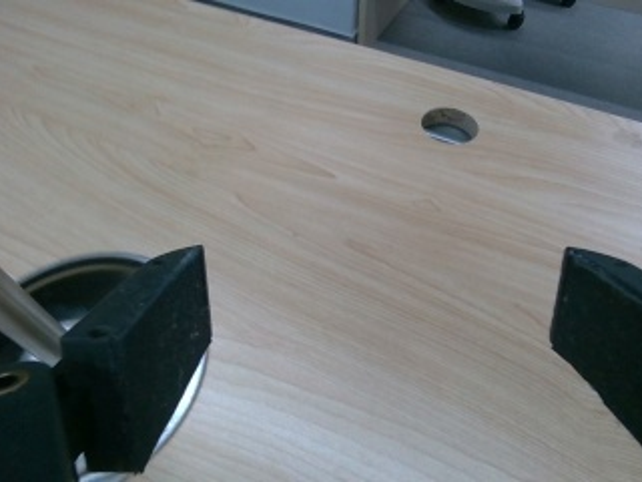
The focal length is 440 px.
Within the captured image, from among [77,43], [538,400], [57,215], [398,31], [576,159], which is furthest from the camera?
[398,31]

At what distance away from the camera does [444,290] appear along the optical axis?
0.28 m

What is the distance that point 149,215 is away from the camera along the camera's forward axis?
0.32 metres

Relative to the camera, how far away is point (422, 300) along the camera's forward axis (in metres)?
0.27

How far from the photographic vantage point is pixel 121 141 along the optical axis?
0.37 metres

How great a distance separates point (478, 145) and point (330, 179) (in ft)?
0.43

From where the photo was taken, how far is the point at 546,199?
0.33 metres

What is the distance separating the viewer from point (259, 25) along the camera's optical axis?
483 mm

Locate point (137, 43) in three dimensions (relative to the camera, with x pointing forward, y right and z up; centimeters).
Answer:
(46.2, -19.1, 20.7)

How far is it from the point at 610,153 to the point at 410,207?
0.623 ft

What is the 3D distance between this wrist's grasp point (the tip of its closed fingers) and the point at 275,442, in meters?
0.15

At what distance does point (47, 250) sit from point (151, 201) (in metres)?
0.07

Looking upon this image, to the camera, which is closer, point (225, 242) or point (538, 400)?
point (538, 400)

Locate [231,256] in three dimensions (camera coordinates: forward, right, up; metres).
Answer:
(0.296, -0.059, -0.010)

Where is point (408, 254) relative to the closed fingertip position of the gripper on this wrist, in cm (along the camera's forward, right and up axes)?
(18.4, 4.6, -0.2)

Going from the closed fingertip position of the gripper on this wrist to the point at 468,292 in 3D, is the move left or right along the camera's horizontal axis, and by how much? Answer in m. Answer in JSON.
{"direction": "right", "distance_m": 0.081}

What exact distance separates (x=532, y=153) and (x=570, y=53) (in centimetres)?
159.3

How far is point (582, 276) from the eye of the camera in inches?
3.32

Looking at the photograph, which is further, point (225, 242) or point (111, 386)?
point (225, 242)

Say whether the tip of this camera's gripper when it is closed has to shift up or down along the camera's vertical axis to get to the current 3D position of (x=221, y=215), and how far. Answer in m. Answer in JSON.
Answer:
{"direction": "up", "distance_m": 0.025}

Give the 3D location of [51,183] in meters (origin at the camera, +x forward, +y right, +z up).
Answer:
(0.341, -0.205, 0.044)

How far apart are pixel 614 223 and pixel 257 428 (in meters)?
0.28

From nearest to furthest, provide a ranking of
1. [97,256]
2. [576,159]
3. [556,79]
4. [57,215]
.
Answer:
[97,256] < [57,215] < [576,159] < [556,79]

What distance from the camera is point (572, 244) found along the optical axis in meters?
0.30

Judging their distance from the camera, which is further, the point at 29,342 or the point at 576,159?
the point at 576,159

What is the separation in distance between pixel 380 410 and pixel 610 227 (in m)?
0.22

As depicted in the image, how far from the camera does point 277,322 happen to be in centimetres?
26.6
